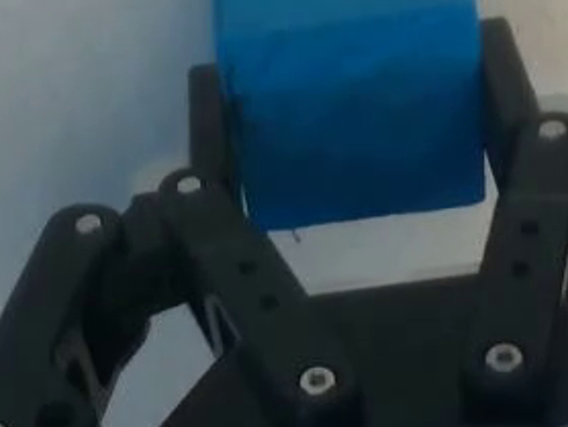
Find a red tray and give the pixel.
I can't see the red tray here.
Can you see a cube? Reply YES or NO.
YES
